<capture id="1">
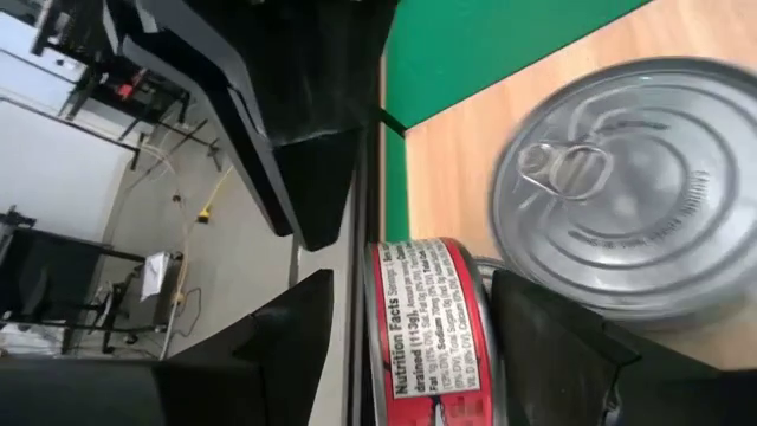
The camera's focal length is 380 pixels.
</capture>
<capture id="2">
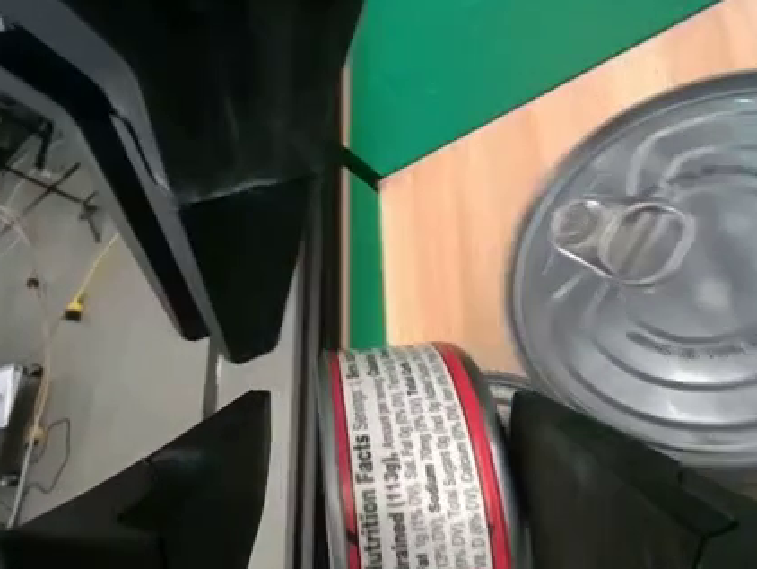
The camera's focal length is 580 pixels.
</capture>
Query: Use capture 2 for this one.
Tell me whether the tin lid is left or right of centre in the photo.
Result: right
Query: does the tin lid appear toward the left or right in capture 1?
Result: right
